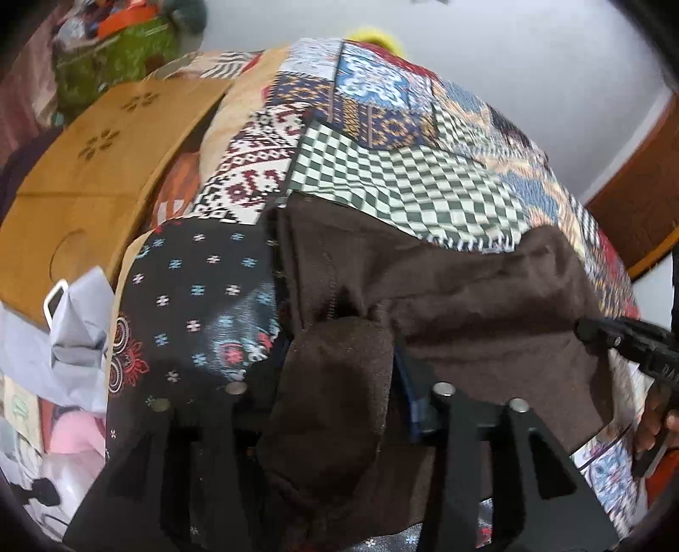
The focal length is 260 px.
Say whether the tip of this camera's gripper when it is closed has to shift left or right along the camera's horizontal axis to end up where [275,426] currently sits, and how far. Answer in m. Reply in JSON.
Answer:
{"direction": "left", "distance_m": 0.021}

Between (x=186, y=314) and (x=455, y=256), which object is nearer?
(x=186, y=314)

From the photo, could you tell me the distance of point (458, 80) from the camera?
3.308 feet

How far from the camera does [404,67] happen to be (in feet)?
1.494

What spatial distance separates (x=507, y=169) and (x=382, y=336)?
400 millimetres

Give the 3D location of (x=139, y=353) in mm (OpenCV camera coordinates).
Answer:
(-102, 41, 99)

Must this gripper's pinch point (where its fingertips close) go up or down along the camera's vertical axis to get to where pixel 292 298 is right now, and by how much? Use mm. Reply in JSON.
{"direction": "up", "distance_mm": 23}

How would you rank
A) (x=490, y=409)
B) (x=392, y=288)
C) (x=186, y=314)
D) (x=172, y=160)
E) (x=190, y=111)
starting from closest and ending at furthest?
(x=490, y=409) < (x=186, y=314) < (x=392, y=288) < (x=172, y=160) < (x=190, y=111)

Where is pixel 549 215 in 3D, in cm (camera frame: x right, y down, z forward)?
(29.8, -8.3, 27.8)

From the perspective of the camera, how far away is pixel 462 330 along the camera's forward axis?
12.8cm

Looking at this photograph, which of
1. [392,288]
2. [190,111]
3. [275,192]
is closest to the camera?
[392,288]

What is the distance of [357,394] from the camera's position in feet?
0.274

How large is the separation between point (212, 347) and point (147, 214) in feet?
0.765

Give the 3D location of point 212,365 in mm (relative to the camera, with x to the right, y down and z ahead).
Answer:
(-62, 44, 109)

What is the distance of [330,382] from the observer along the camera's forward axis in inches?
3.40

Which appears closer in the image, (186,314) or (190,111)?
(186,314)

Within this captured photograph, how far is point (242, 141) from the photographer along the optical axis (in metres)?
0.230

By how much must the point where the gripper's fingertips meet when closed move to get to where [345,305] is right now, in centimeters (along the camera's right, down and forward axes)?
(0.3, -1.9, -0.2)

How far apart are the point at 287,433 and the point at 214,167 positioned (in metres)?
0.234

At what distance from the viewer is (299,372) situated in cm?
8.8

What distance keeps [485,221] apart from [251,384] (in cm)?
25.2

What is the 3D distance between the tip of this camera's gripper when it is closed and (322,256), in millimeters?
46

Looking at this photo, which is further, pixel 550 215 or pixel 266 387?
pixel 550 215

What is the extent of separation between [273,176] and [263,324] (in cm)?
16.3

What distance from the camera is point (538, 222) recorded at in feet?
0.780

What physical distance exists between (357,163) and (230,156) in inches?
6.20

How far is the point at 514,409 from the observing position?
6.3 centimetres
